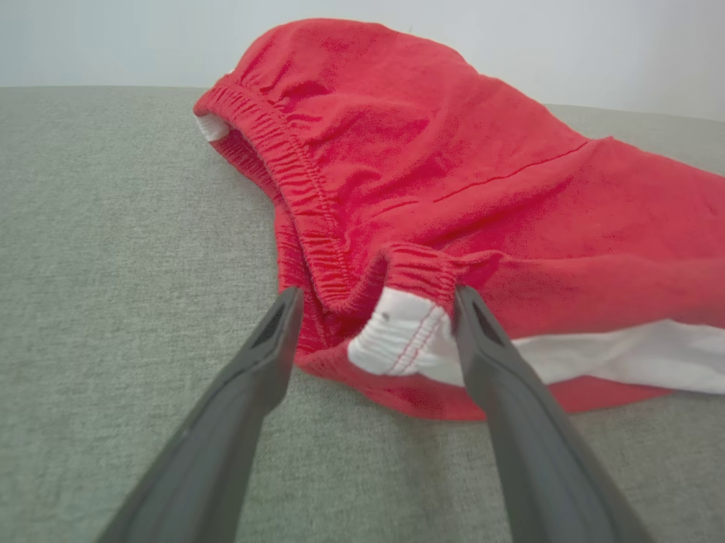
Question: Which has more distance from the camera: the gathered waistband at pixel column 300, row 196 or the surface at column 87, row 99?
Answer: The surface at column 87, row 99 is the farther one.

Question: From this vantage point, how far off is the surface at column 23, row 225?
Answer: It's 17.0 cm away.

Question: How far is it from the surface at column 87, row 99 over to the gathered waistband at pixel column 300, row 196?
Answer: 24.9 cm or so.

Question: the depth at the surface at column 472, row 506?
Answer: 11.0 cm from the camera.

Question: How do the surface at column 654, row 498 and the surface at column 103, row 136 compare, which is closer to the camera?
Answer: The surface at column 654, row 498 is the nearer one.

